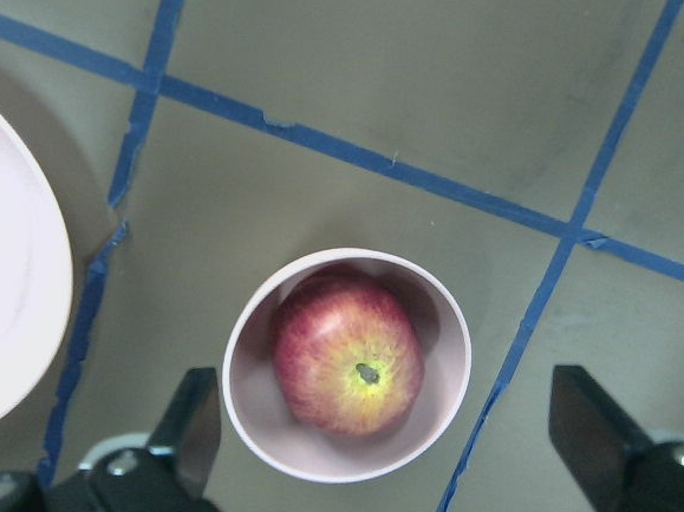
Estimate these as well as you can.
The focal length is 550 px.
[INFO] the spot at <434, 184> distance from viewpoint (cm): 29.7
[INFO] sensor-to-spot at <606, 65> distance (cm): 29.5
[INFO] farther item, the spot at <585, 510> vs the spot at <307, 439>: spot at <585, 510>
[INFO] distance from camera to the spot at <610, 19> (cm): 28.8
[INFO] range the spot at <606, 65> to the spot at <610, 19> (cm): 2.3
[INFO] true distance the spot at <588, 133> to the spot at <434, 184> (cm): 9.2
[INFO] distance from camera to the spot at <588, 133> (cm): 30.5
